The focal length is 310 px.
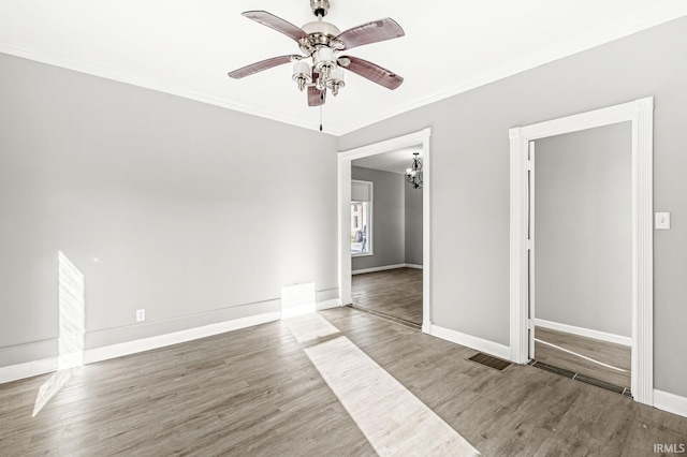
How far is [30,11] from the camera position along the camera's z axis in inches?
92.1

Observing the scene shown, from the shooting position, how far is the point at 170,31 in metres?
2.56

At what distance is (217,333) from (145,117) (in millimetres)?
2642

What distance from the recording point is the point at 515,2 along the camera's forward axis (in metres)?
2.22

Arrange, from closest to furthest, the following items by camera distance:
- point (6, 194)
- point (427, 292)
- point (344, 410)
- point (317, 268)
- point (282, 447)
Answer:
point (282, 447) → point (344, 410) → point (6, 194) → point (427, 292) → point (317, 268)

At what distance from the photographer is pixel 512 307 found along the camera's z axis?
3057mm

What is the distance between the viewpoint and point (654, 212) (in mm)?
2314

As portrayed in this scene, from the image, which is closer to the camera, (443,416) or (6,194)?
(443,416)

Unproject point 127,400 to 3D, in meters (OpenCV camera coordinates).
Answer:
(-1.70, 1.36, 2.46)

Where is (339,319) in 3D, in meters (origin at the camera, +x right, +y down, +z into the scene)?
(-0.05, 1.31, 4.50)

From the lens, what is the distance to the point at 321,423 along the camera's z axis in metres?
2.17

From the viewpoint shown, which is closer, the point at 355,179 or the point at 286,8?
the point at 286,8

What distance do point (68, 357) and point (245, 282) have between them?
1.84 m

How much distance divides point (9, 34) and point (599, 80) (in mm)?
4935

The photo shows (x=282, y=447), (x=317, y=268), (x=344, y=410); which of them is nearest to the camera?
(x=282, y=447)

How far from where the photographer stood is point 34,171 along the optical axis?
2.86 meters

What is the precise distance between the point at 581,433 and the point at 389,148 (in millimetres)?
3526

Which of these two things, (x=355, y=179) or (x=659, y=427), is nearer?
(x=659, y=427)

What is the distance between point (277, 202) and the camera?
4.48 metres

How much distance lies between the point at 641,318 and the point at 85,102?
206 inches

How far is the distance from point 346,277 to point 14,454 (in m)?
3.97

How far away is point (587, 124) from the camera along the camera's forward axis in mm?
2633

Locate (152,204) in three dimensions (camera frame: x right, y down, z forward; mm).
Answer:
(-2116, -268, 3471)
